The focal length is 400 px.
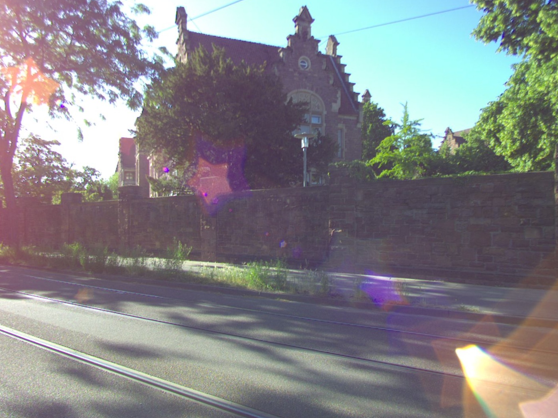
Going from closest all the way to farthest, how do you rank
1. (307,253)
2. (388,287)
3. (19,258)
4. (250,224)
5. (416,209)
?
(388,287) < (416,209) < (307,253) < (250,224) < (19,258)

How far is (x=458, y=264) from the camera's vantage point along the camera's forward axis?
30.2ft

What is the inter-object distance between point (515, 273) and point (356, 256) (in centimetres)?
337

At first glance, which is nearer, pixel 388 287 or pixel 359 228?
pixel 388 287

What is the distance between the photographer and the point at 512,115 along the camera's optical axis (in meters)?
15.6

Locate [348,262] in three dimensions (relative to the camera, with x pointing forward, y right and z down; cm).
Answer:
(1048, 177, 134)

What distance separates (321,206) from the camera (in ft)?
36.2

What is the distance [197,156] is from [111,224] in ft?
15.8

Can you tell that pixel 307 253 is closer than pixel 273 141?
Yes

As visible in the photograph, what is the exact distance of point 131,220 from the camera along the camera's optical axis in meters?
15.7

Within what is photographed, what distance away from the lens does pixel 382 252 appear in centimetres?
1009

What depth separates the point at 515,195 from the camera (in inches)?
340

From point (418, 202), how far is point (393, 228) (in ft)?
2.74

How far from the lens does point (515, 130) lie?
51.0ft

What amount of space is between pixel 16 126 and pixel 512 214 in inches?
613

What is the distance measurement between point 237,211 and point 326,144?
8.58 meters

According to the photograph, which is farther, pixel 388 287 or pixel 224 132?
pixel 224 132

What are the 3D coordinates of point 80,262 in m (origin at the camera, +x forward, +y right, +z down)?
(11.98, -6.20, 1.61)

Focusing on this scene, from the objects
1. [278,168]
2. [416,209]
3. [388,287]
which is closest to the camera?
[388,287]

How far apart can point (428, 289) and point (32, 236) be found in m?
20.3

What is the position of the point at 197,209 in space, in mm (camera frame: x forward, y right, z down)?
(13639, -2810, 15)

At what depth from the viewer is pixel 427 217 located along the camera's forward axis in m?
9.57

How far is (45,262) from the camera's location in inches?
527
